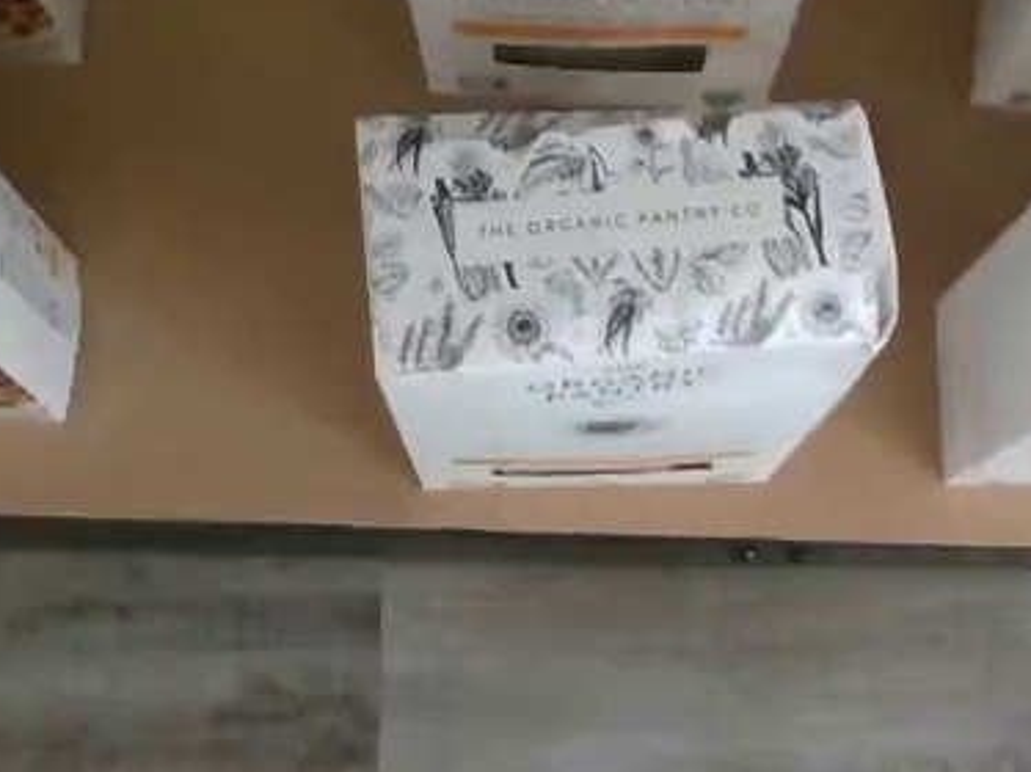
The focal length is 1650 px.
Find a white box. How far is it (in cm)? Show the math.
Pixel: (624, 296)
Opposite edges: (374, 304), (898, 290)
Size in pixels = √((898 - 374)² + (304 - 290)²) = 524 px
Physical size ≈ 12.3 cm
Depth = focal length · physical size / size in pixels = 1650 · 12.3 / 524 = 38.7 cm
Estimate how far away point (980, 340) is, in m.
0.52
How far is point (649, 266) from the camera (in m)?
0.39
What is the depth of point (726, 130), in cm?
38.7
